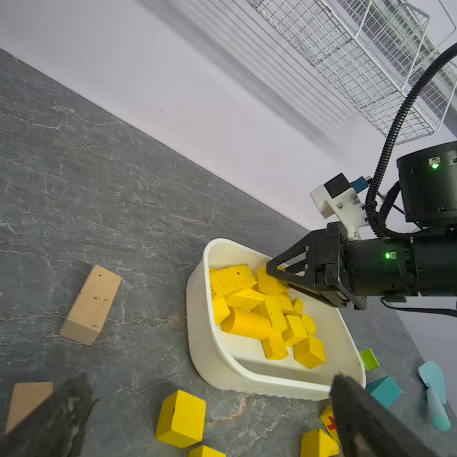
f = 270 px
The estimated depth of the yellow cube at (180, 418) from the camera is 22.5 cm.
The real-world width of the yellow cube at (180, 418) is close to 3.9 cm.
